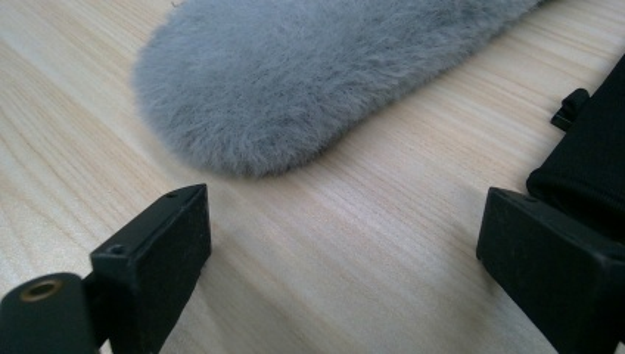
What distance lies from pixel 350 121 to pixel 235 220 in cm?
5.4

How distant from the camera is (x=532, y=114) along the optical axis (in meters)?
0.128

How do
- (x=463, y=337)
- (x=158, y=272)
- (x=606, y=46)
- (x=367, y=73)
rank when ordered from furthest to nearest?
(x=606, y=46) → (x=367, y=73) → (x=463, y=337) → (x=158, y=272)

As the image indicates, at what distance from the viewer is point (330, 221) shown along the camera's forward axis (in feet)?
0.349

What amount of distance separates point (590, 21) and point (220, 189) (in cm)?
19.0

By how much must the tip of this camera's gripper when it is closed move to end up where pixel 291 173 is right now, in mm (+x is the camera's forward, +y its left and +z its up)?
(3, 16, 8)

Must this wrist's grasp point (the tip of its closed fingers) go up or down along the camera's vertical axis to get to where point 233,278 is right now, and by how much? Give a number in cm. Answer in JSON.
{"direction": "down", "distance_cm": 2.4}

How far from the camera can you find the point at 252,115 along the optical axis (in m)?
0.110

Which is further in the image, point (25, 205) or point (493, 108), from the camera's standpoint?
point (493, 108)

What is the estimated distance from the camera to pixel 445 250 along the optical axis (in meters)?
0.102

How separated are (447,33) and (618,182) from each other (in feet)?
0.255

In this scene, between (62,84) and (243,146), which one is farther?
(62,84)

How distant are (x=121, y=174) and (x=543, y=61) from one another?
181 mm

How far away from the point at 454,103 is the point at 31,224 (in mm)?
160

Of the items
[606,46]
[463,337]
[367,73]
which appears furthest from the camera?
[606,46]

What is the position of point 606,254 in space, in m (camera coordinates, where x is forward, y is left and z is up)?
(0.053, -0.049, -0.013)

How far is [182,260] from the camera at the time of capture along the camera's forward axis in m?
0.071

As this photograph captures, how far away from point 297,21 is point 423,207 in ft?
0.277

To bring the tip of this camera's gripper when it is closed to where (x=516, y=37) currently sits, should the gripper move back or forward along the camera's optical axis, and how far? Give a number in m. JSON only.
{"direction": "forward", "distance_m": 0.038}

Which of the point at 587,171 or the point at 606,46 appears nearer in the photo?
the point at 587,171

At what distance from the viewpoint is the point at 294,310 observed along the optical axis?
0.093m

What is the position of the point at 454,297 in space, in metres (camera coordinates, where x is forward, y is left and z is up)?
(0.095, -0.043, -0.036)

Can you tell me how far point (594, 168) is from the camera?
0.335 feet

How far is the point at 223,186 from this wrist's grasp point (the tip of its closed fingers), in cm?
4.0

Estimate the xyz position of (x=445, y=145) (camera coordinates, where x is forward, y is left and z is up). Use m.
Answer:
(0.121, -0.051, 0.012)

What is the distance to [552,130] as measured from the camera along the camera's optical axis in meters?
0.124

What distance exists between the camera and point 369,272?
9.9cm
